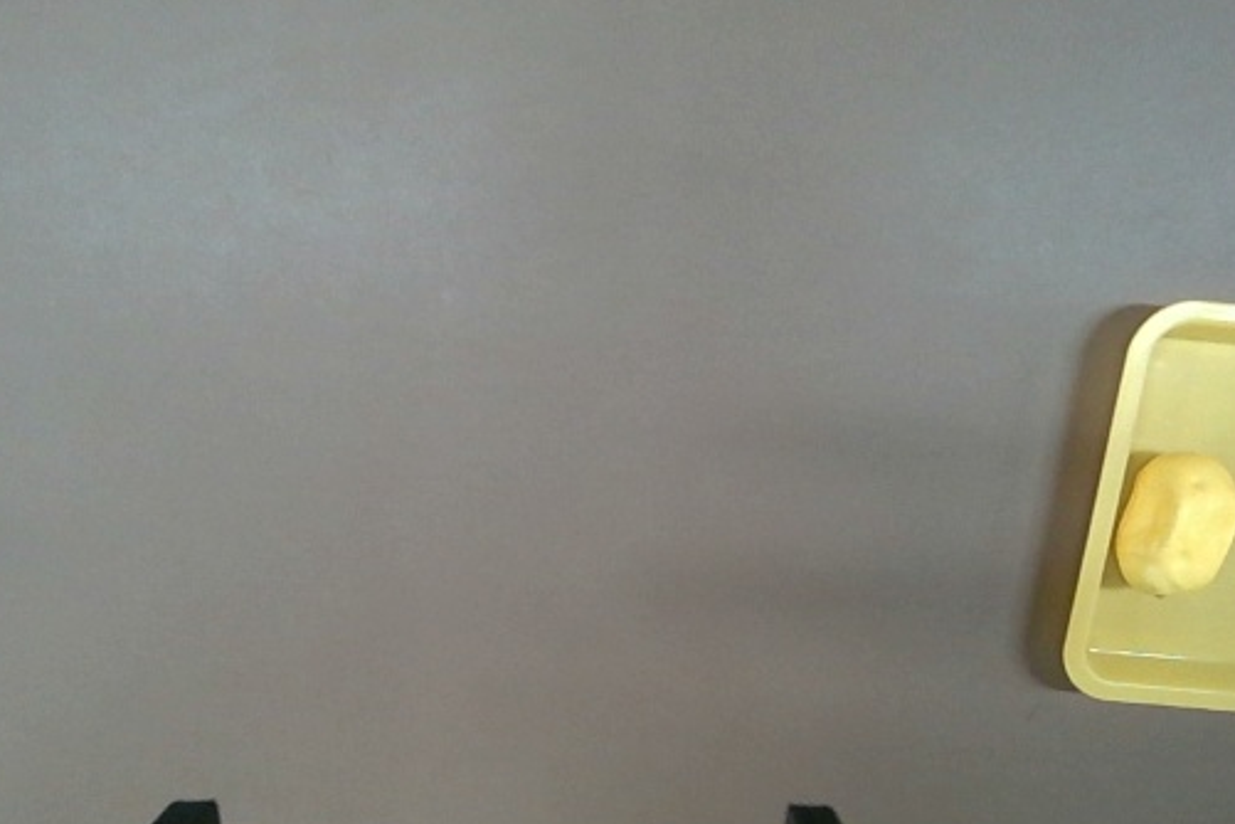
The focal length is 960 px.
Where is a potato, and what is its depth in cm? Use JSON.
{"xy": [1179, 521], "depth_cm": 59.6}
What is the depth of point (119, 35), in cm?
59.1
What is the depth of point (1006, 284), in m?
0.605
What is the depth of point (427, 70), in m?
0.589
